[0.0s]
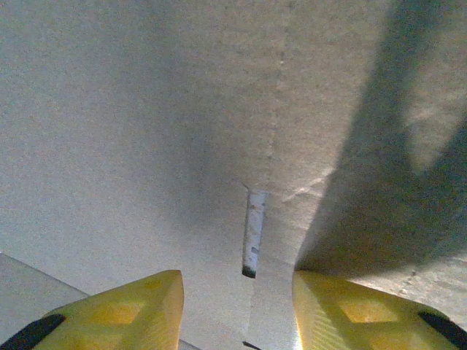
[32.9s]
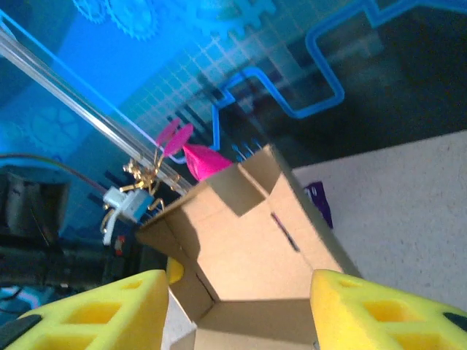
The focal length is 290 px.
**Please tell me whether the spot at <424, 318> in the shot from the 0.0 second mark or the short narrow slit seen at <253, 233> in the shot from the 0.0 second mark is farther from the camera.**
The short narrow slit seen at <253, 233> in the shot from the 0.0 second mark, it's more distant.

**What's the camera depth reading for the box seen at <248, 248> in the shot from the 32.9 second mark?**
Close to 11.6 in.

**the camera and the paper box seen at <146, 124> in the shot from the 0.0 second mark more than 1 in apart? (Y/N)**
Y.

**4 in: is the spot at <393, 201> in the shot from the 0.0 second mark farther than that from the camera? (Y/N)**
N.

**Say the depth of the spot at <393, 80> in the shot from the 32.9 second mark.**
It's 18.7 in away.

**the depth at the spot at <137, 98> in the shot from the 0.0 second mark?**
Close to 3.2 in.

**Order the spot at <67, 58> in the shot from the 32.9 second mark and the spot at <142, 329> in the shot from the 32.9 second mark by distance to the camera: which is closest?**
It's the spot at <142, 329> in the shot from the 32.9 second mark.

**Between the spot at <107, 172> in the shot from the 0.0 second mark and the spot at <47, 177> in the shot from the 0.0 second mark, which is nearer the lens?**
I'd say the spot at <107, 172> in the shot from the 0.0 second mark.

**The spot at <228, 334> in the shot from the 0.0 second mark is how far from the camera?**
Maybe 5.7 in.

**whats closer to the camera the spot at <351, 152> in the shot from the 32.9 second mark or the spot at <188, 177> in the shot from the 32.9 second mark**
The spot at <351, 152> in the shot from the 32.9 second mark is the nearer one.

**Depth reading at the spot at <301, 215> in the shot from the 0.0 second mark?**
Depth: 3.1 in.

